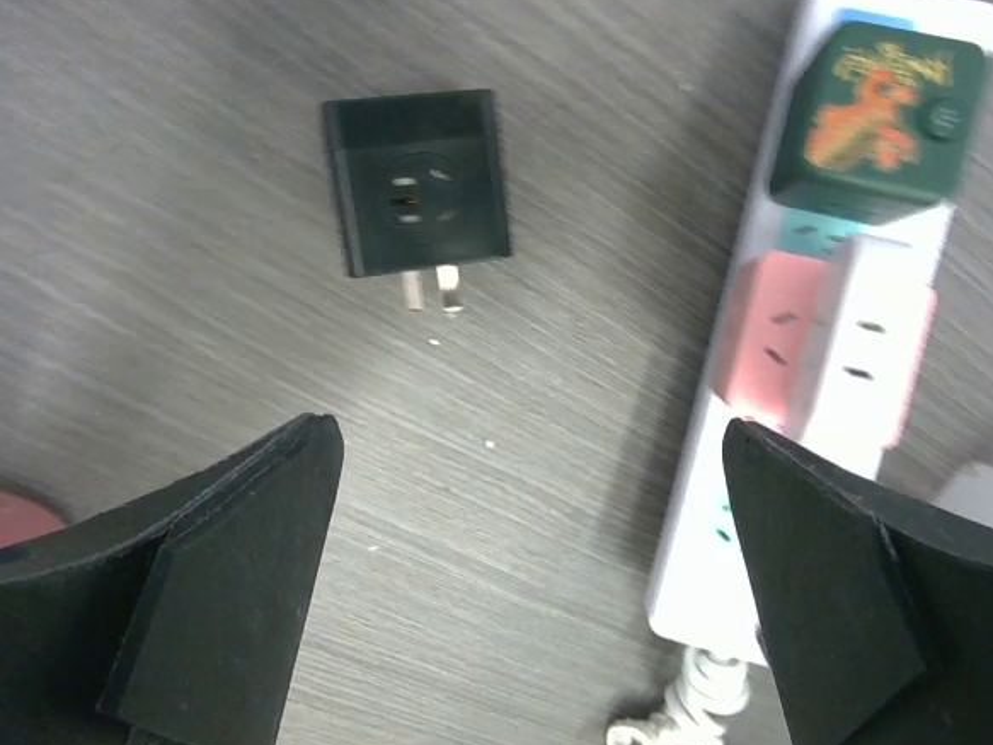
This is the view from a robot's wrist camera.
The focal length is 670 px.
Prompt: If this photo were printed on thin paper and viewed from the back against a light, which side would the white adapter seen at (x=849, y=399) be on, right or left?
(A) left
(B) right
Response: A

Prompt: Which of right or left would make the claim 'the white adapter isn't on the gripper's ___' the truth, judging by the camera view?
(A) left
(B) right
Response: A

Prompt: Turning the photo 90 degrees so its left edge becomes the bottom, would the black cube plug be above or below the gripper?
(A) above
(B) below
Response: B

